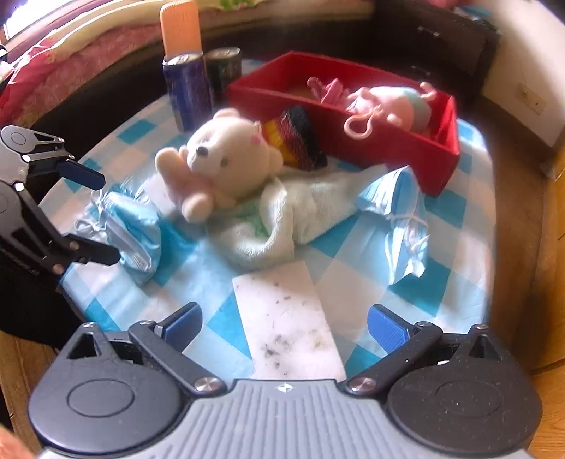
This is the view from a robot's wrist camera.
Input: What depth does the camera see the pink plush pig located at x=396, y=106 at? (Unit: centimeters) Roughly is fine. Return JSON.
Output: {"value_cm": 23}
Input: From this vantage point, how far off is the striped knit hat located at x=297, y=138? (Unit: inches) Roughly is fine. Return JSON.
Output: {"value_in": 9}
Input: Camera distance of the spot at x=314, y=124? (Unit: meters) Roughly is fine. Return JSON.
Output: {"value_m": 0.27}
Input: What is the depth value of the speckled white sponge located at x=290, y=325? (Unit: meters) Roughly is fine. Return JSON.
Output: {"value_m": 0.18}
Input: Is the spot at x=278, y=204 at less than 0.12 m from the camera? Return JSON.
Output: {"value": false}
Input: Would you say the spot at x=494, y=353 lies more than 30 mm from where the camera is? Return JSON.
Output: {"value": true}
